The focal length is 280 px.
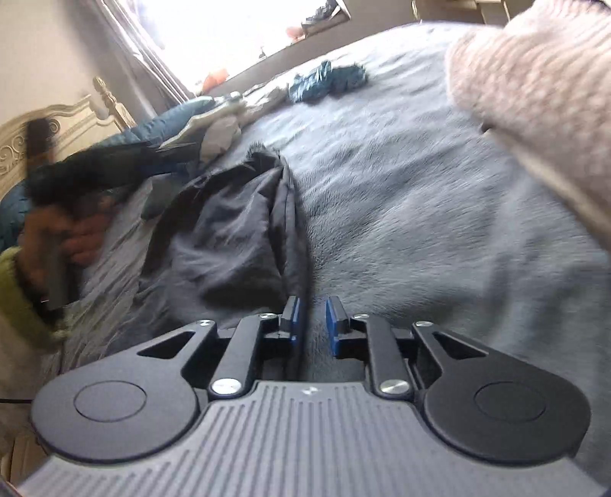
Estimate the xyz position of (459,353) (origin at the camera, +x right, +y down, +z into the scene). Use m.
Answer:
(0.044, 0.033, 0.071)

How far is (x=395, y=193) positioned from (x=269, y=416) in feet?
0.756

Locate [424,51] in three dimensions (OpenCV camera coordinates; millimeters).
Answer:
(289, -482, 563)

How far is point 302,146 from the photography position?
0.450m

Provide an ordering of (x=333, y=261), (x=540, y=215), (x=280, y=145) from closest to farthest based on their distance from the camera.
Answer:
(x=540, y=215), (x=333, y=261), (x=280, y=145)

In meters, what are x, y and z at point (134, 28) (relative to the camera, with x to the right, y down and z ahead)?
(-1.458, -1.756, 1.500)

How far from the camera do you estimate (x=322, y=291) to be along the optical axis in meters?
0.206

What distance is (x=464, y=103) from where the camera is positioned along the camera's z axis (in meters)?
0.217

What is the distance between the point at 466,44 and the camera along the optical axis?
0.636 ft

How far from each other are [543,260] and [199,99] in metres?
1.759

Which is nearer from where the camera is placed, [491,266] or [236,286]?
[491,266]

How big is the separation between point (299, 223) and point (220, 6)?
8.715 ft

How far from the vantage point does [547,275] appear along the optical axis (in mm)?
123

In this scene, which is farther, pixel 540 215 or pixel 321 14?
pixel 321 14

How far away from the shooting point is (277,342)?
0.090m

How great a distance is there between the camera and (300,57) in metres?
1.816

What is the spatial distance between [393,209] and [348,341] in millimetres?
167

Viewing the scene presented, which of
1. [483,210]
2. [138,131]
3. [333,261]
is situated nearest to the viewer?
[483,210]

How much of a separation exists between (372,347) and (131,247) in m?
0.673

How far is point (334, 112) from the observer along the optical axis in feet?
1.644

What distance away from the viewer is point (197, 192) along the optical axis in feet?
1.259

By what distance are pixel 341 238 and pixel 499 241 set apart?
129 millimetres

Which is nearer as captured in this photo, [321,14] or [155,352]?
[155,352]
